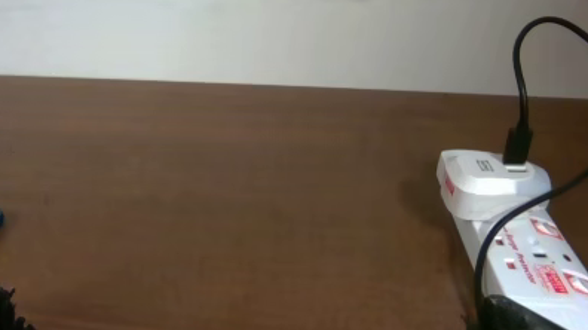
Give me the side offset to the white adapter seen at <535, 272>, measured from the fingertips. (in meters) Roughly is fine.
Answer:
right 0.18 m
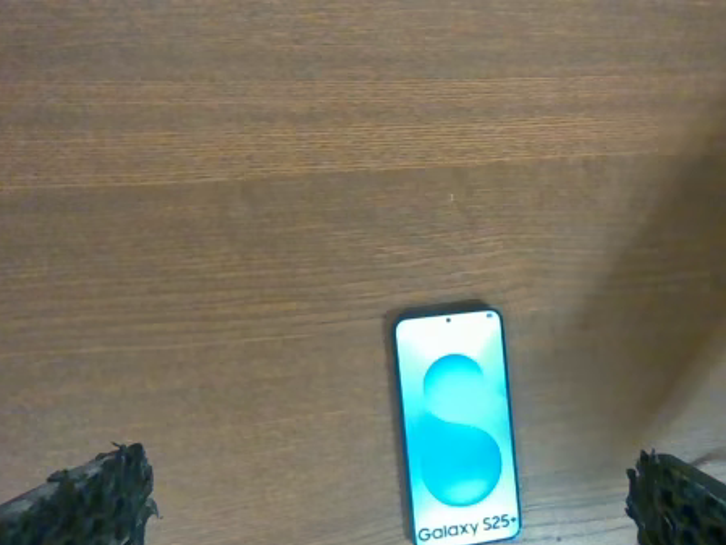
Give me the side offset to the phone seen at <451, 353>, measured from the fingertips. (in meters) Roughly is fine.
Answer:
right 0.03 m
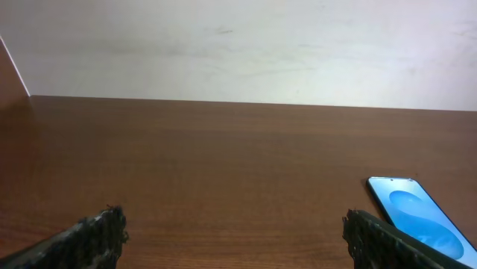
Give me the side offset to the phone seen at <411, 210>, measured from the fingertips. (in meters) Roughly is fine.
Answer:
right 0.23 m
